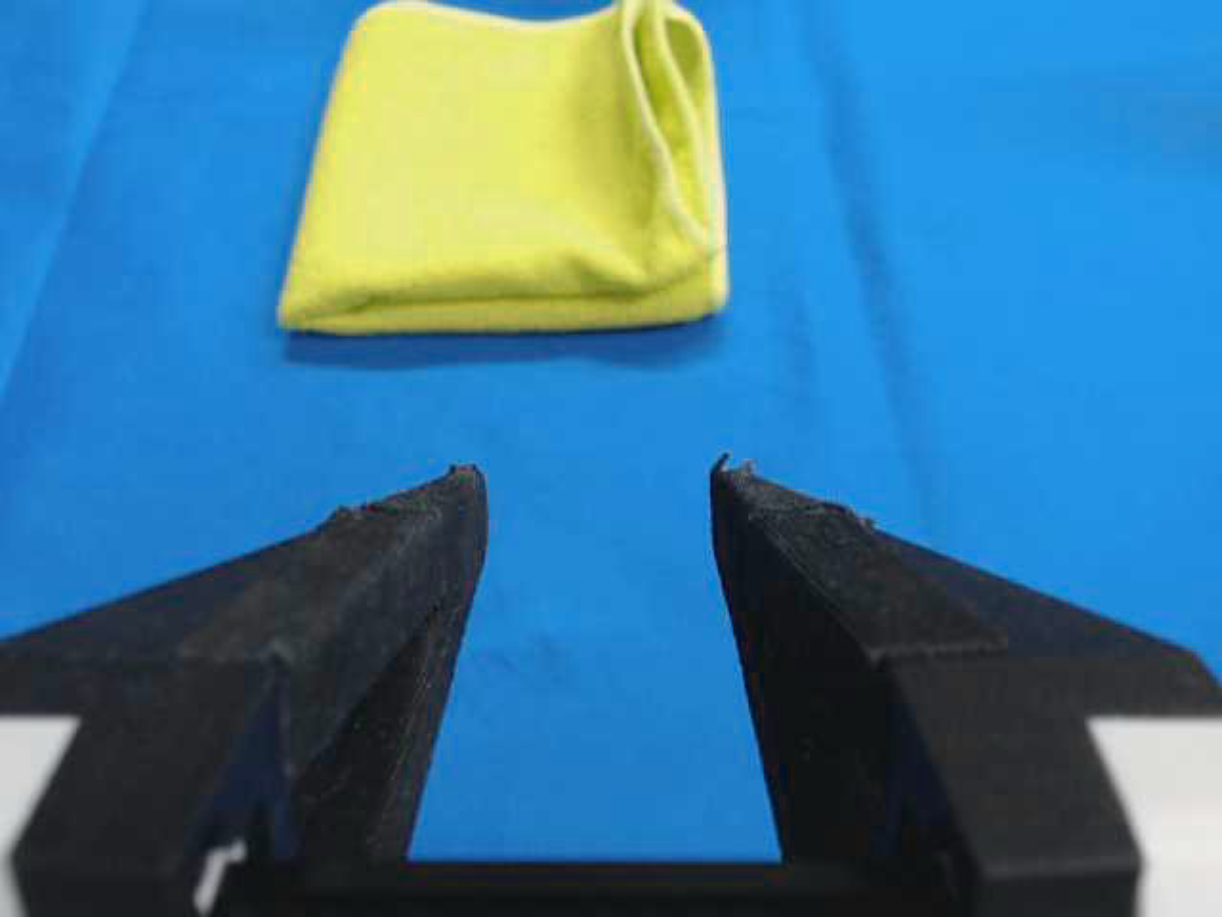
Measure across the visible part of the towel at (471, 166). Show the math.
Real size ≈ 13.8 cm
Edges: (312, 168), (721, 165)
Apparent size = sqrt((721 - 312)^2 + (168 - 165)^2) = 409 px
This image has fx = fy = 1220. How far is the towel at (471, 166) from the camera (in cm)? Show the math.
Distance = focal length * real size / apparent size = 1220 * 13.8 / 409 = 41.2 cm
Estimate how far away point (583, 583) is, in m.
0.34
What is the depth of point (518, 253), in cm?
37.7
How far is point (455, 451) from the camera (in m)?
0.37
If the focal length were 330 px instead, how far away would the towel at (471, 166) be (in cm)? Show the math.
Distance = focal length * real size / apparent size = 330 * 13.8 / 409 = 11.1 cm
